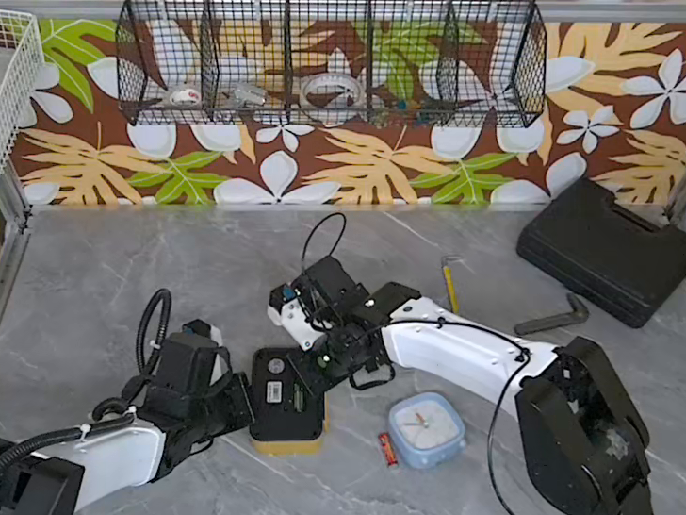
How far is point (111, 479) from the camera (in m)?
0.594
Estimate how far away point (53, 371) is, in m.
1.021
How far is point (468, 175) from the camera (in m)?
1.214
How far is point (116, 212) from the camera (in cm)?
124.7
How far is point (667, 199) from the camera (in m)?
1.251
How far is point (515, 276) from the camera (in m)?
1.160
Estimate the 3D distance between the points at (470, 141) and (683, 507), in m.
0.630
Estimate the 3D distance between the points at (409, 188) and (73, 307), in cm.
60.7
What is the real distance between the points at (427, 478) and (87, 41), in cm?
78.9
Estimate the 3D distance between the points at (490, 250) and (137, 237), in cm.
60.8
